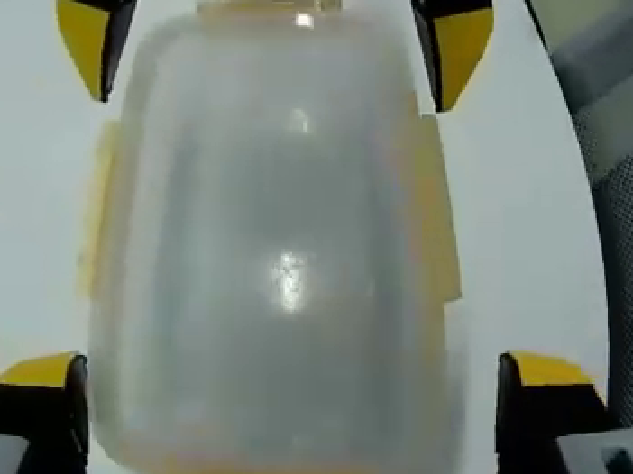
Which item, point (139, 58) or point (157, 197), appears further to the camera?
point (139, 58)

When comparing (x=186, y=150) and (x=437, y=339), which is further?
(x=186, y=150)

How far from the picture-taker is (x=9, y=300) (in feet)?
0.56

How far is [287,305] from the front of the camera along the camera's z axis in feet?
0.58

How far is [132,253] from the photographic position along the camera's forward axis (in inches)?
7.10

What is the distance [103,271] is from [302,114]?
13.7cm

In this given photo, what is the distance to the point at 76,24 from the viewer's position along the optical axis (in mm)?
99

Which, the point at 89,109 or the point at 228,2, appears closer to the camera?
the point at 89,109

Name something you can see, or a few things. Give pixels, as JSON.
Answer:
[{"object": "clear plastic food container", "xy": [267, 267]}]

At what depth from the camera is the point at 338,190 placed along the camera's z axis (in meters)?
0.19

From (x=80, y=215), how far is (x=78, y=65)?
9.6cm

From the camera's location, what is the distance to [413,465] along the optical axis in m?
0.16

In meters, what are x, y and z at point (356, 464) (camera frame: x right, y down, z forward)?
(0.019, 0.110, 0.159)

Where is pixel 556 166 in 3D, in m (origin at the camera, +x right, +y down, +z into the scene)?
(0.148, -0.038, 0.199)

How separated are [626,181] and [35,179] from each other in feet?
1.28

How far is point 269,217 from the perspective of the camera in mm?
187

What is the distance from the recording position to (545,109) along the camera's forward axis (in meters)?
0.21

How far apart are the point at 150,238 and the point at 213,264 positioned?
1.44 inches
